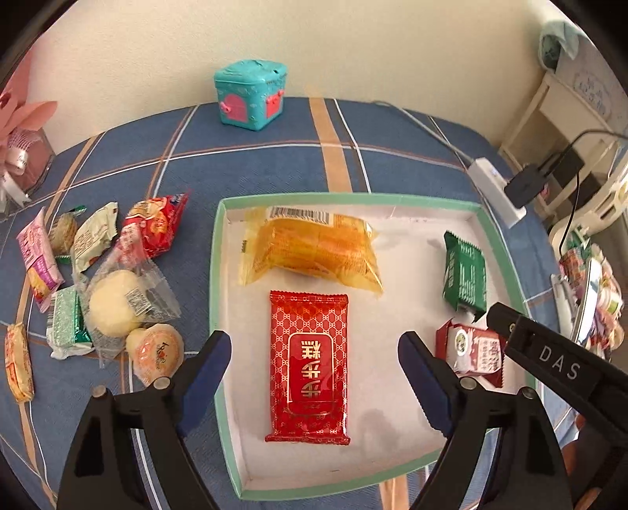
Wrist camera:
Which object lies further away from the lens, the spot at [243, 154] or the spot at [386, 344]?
spot at [243, 154]
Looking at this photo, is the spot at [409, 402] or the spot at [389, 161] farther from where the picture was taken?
spot at [389, 161]
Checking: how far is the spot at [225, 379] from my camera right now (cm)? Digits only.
15.1
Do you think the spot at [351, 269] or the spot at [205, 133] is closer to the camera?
spot at [351, 269]
